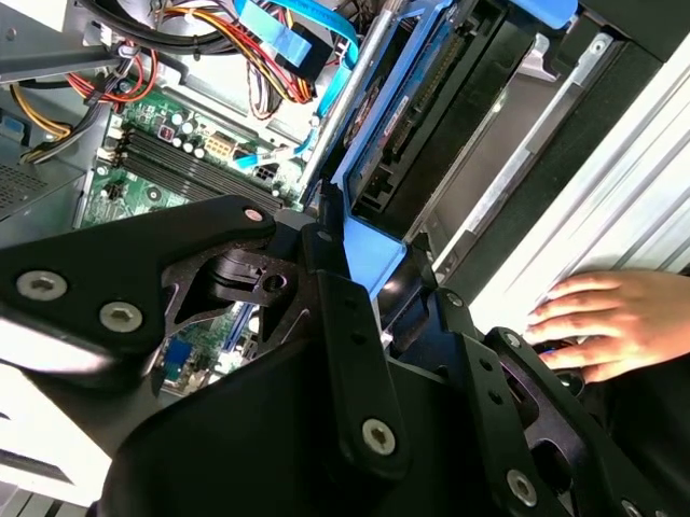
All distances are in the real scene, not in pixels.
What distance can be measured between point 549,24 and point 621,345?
1.163 feet

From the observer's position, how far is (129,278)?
72 mm

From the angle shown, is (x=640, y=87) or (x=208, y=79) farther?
(x=208, y=79)

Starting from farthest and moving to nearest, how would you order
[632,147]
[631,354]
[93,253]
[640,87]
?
[631,354]
[632,147]
[640,87]
[93,253]

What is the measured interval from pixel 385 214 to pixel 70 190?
0.312 m

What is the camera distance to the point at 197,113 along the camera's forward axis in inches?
13.07

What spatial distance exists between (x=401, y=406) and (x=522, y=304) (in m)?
0.394

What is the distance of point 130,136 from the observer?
13.05 inches

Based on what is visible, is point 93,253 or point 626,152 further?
point 626,152

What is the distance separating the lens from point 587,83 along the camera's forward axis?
174mm

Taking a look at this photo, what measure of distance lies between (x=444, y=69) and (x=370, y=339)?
0.328ft

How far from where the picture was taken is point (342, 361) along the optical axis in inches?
2.91

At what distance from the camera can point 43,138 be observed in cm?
34.7

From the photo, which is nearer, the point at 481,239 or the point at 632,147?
the point at 481,239

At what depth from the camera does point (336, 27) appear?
0.722 ft

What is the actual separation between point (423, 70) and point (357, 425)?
0.120 metres

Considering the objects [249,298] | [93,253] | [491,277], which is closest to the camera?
[93,253]

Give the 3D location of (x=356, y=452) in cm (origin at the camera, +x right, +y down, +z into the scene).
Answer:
(0.2, 2.8, 5.9)

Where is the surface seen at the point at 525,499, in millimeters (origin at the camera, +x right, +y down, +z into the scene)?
(28, 38, 65)

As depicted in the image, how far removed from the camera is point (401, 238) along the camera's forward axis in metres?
0.157

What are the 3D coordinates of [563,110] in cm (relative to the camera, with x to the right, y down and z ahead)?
(9.4, -6.2, 18.0)

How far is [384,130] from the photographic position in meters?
0.154
